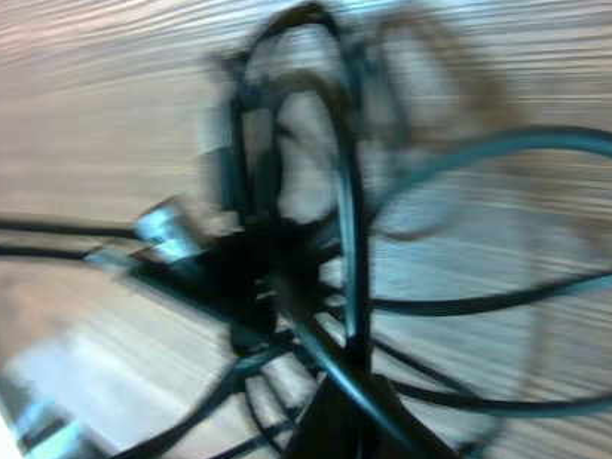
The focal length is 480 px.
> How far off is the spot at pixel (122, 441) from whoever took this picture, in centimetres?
About 51.5 cm.
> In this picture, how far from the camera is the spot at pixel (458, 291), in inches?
Depth: 6.5 in.
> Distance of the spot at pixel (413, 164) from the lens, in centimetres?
15.7 cm or so.
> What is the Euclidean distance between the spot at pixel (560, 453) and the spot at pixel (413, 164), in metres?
Close to 0.116 m.
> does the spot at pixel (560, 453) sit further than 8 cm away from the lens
Yes
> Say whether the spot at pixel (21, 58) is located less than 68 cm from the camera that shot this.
Yes
